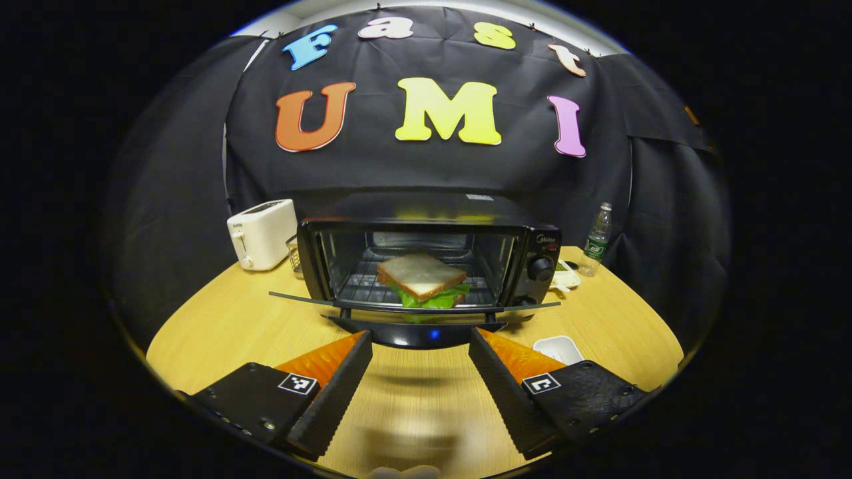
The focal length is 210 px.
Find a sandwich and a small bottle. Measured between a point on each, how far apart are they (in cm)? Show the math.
Sandwich: at (424, 280), depth ≈ 30.0 cm
Small bottle: at (599, 235), depth ≈ 37.6 cm
Gap across the image ≈ 42.5 cm
Depth gap = 37.6 - 30.0 = 7.6 cm
Distance = √(gap across the image² + depth gap²) = √(42.5² + 7.6²) = 43.2 cm
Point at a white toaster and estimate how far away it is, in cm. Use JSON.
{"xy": [261, 227], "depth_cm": 37.2}
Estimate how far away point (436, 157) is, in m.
0.566
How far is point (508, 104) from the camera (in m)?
0.503
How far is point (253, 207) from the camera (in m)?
0.436
